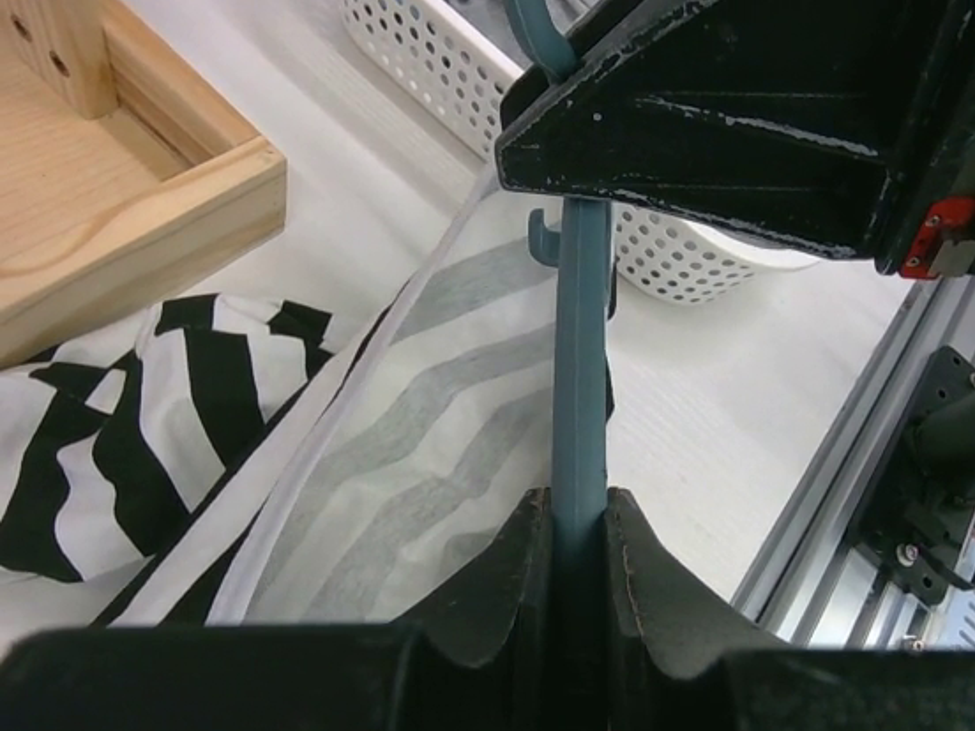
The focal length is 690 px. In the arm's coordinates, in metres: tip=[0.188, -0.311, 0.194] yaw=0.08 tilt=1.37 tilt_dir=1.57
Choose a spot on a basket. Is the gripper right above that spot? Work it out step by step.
Basket: pixel (426, 46)
Going straight down, the gripper lands at: (578, 508)
Offset right in the picture ≈ -0.045 m
Offset up in the picture ≈ 0.294 m
Picture right, in the arm's axes = (cos(yaw), sin(yaw)) = (cos(0.08), sin(0.08)) = (0.997, 0.080)
Picture up, in the arm's axes = (-sin(yaw), cos(yaw)) = (-0.080, 0.997)
Move = offset right × picture right + offset up × picture up = -0.045 × (0.997, 0.080) + 0.294 × (-0.080, 0.997) = (-0.068, 0.290) m
New position = tip + move = (0.188, -0.311) + (-0.068, 0.290) = (0.120, -0.021) m
Distance to move = √((-0.068)² + 0.290²) = 0.298 m
Lined up (within 0.02 m)? 0.298 ≥ 0.02, so no
